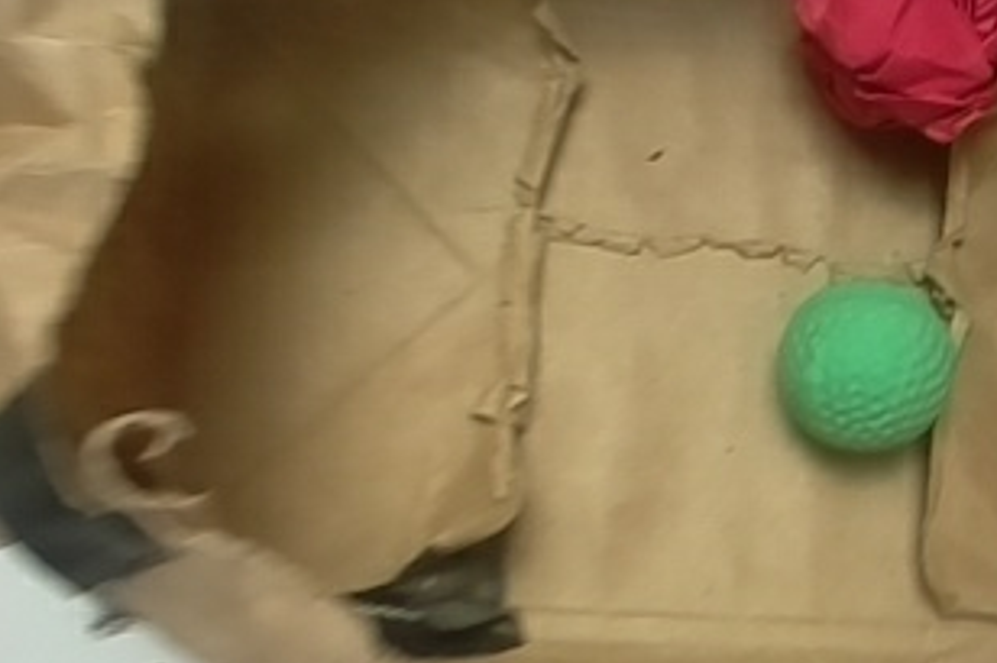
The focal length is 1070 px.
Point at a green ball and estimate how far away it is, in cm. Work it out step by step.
Position in the image: (869, 354)
Endpoints: (778, 367), (953, 367)
Apparent size = 953 - 778 = 175 px
Actual size ≈ 3.9 cm
Distance from the camera = focal length · actual size / apparent size = 1070 · 3.9 / 175 = 23.8 cm
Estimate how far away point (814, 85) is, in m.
0.28
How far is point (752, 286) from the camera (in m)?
0.27
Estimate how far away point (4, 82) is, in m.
0.16
